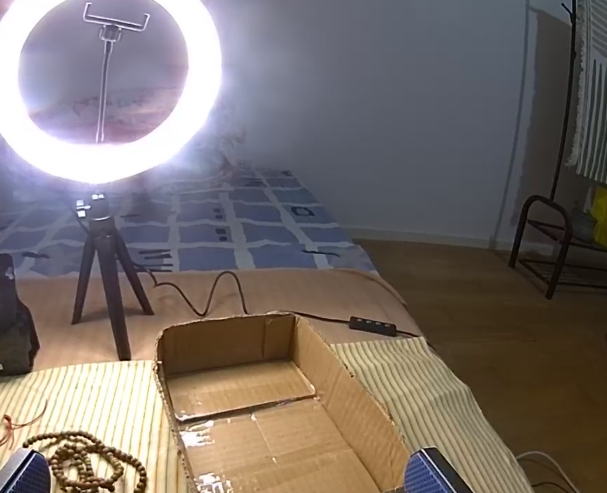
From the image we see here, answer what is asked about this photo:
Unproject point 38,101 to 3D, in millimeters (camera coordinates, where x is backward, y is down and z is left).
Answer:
(-380, -170, 269)

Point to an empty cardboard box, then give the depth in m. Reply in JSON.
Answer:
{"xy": [285, 422], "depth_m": 0.402}

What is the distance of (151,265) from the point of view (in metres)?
0.756

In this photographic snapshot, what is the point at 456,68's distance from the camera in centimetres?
178.3

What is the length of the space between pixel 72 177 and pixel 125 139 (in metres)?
0.073

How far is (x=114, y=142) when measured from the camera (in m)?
0.441

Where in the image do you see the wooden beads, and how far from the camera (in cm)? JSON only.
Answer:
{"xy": [92, 471], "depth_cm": 30.5}

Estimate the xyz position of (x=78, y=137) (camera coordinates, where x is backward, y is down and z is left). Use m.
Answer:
(-0.420, -0.131, 0.239)

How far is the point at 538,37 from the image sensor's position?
1.775m

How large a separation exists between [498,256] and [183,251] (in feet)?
5.730

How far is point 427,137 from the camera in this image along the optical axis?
6.176ft

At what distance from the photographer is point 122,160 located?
0.451 meters

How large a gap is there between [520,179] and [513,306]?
2.711 feet

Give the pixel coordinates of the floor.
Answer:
[597,422]

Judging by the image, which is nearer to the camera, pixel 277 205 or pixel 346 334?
pixel 346 334

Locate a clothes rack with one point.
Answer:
(571, 38)

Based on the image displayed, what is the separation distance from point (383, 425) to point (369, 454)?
0.111 ft

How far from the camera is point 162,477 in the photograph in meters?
0.317

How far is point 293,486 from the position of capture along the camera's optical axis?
32.4cm

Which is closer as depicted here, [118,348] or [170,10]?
[170,10]
